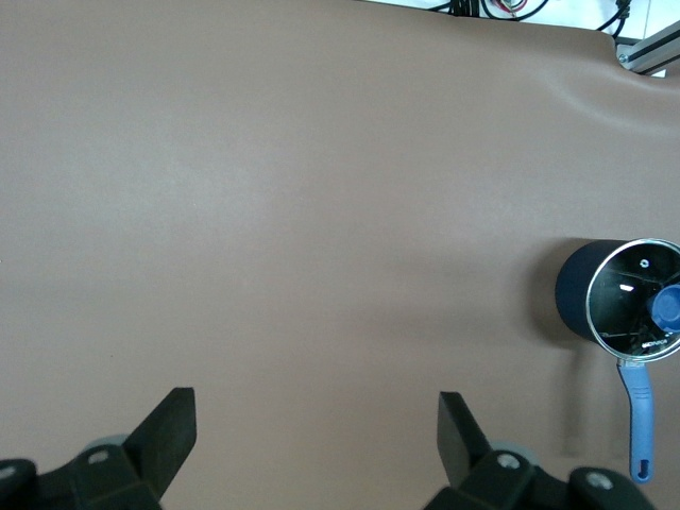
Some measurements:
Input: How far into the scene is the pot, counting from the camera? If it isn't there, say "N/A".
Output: About 57.1cm.
